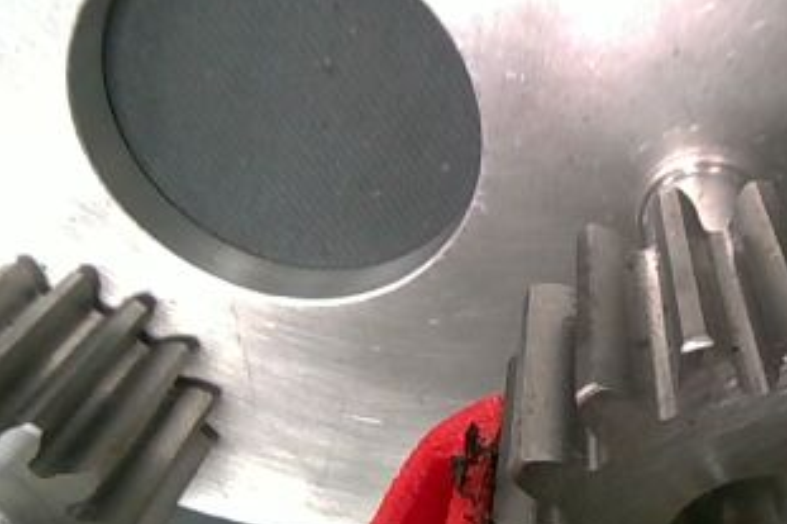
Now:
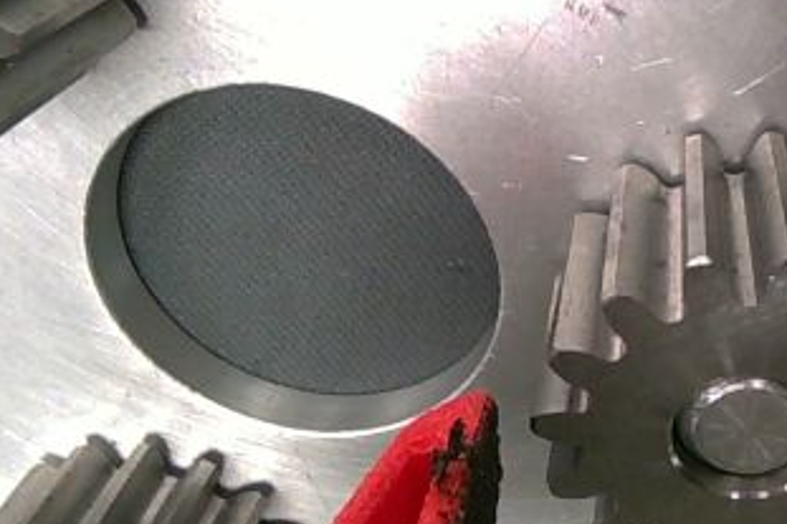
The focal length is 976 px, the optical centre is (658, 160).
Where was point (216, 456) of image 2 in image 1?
[148, 300]
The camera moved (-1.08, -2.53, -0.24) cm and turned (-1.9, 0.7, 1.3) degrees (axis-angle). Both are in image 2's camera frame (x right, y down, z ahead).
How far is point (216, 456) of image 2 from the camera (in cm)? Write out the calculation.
Match in image 1: (148, 300)
Lens distortion: small
With the camera's turn undone = (148, 300) rotated by (1.9, -0.7, -1.3) degrees = (138, 280)
Disparity in y = 280 - 456 = -176 px
Pixels from centre = 280 - 160 = 120 px
Depth = (focal length * move down - pixels from centre * move ahead) / disparity = (976 * (-2.53) - 120 * (-0.24)) / (-176) = (-2469.28 - (-28.8)) / (-176) = -2440.48 / (-176) = 13.9 cm
